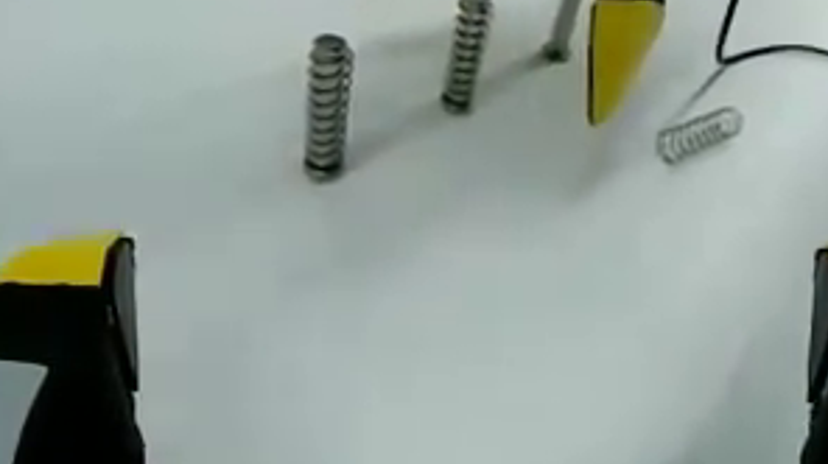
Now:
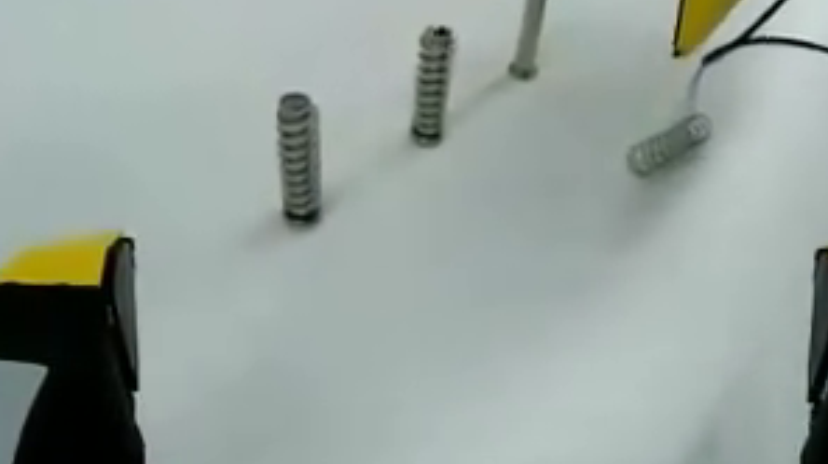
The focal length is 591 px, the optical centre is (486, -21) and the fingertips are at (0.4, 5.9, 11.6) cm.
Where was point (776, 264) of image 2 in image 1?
[789, 266]
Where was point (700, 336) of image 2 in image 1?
[716, 327]
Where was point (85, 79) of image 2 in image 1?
[110, 28]
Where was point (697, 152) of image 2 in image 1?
[725, 146]
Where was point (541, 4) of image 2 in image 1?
out of view
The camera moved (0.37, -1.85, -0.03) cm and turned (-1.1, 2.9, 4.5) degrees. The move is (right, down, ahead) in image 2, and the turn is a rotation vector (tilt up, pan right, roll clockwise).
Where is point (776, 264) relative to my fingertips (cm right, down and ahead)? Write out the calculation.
In image 1: (789, 266)
Lens distortion: too large to triangulate
Estimated depth ≈ 21.0 cm
Right of the camera ≈ 12.5 cm
Down from the camera ≈ 12.2 cm
From the fingertips = (right, down, depth) − fingertips = (12.5, 12.2, 21.0) − (0.4, 5.9, 11.6) = (12.1, 6.3, 9.4) cm
Between the fingers? no
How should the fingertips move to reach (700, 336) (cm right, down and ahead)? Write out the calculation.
In image 1: (716, 327)
Lens distortion: too large to triangulate
Estimated depth ≈ 17.7 cm
Right of the camera ≈ 7.9 cm
Down from the camera ≈ 13.1 cm
From the fingertips = (right, down, depth) − fingertips = (7.9, 13.1, 17.7) − (0.4, 5.9, 11.6) = (7.5, 7.2, 6.1) cm
Between the fingers? no
